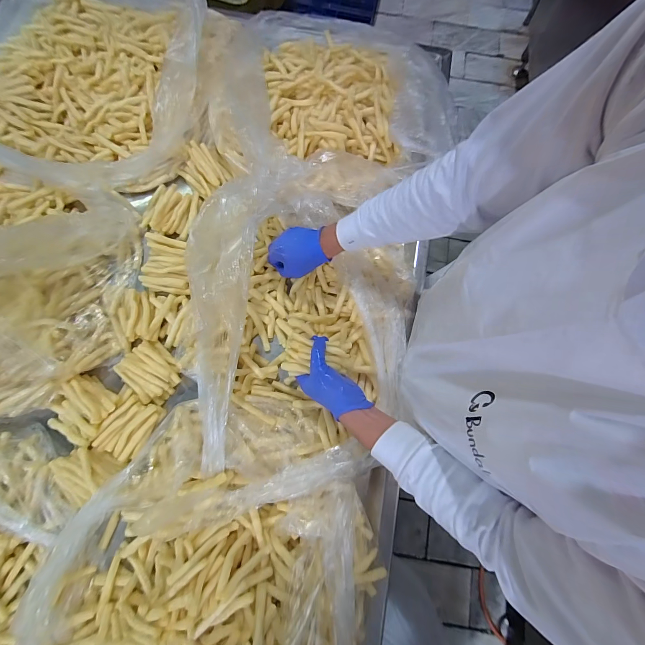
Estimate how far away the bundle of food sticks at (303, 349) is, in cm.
54.0
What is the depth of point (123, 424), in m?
0.562
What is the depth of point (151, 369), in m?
0.590
